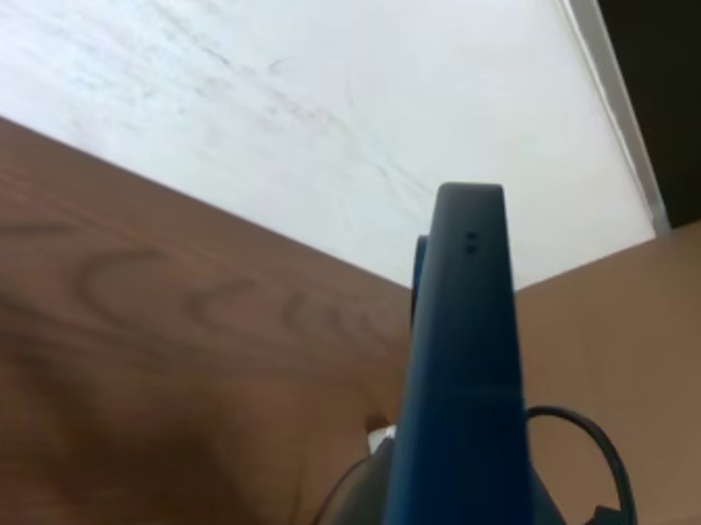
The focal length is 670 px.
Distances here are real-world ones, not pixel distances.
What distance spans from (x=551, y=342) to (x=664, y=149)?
374mm

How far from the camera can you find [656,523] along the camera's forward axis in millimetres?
917

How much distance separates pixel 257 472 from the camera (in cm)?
57.1

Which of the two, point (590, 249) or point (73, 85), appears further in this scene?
point (590, 249)

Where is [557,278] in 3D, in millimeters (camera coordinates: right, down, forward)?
(345, 26, 1089)

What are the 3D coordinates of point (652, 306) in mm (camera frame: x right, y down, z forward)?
(469, 70, 991)

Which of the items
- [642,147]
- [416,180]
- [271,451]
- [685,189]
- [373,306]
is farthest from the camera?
[685,189]

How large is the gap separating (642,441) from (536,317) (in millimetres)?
255

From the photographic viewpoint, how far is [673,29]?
59.8 cm

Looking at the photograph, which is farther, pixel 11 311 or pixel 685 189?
pixel 685 189

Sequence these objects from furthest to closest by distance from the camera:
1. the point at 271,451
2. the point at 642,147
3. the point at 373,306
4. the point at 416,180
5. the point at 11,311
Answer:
the point at 373,306
the point at 642,147
the point at 416,180
the point at 271,451
the point at 11,311

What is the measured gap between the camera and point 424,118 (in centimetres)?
58.1

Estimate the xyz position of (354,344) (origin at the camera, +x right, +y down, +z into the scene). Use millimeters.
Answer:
(7, 95, 797)

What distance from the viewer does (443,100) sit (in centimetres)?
55.7

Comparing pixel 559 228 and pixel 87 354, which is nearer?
pixel 87 354

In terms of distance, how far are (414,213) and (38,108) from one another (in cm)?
39.7

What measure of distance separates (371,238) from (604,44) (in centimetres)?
35.5

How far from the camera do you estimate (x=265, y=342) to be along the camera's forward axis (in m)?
0.646

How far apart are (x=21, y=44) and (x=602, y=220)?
2.404 ft

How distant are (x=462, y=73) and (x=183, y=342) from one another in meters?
0.305

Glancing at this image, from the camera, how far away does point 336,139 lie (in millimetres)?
583

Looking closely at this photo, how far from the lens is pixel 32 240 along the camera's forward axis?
0.466m

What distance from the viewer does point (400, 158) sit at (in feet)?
2.081
